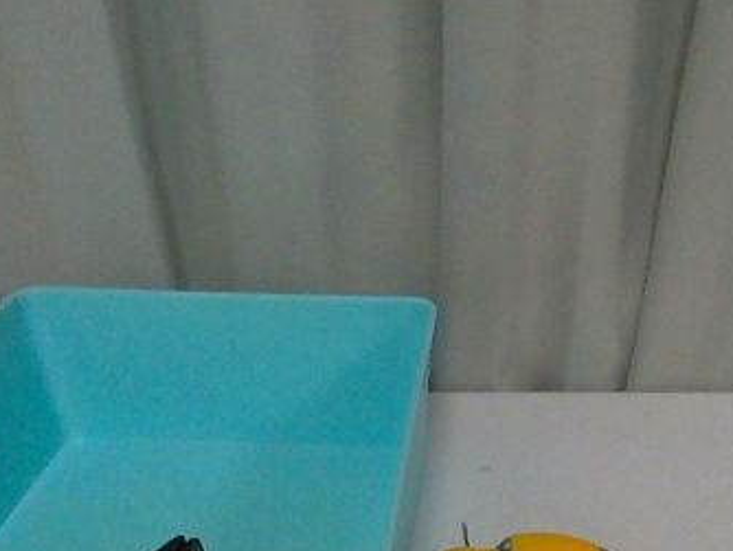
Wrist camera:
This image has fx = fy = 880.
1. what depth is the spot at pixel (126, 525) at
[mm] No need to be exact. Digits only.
484
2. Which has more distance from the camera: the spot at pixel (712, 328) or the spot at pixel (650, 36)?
spot at pixel (712, 328)
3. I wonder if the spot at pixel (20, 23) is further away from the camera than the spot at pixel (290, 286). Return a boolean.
False
